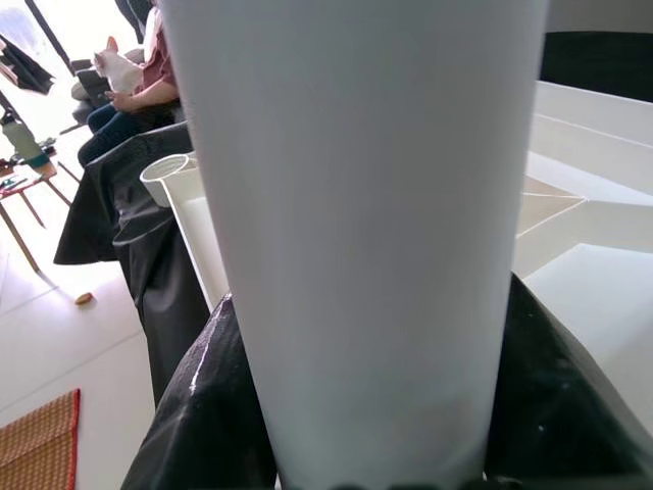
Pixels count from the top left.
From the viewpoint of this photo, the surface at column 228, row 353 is 6 cm away.
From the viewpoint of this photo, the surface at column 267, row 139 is 5 cm away.
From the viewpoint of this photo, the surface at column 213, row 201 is 6 cm away.
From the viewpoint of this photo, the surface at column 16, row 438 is 101 cm away.
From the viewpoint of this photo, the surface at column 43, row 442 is 99 cm away.
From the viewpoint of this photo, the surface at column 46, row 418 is 105 cm away.
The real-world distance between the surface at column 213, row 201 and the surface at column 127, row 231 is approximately 42 cm.
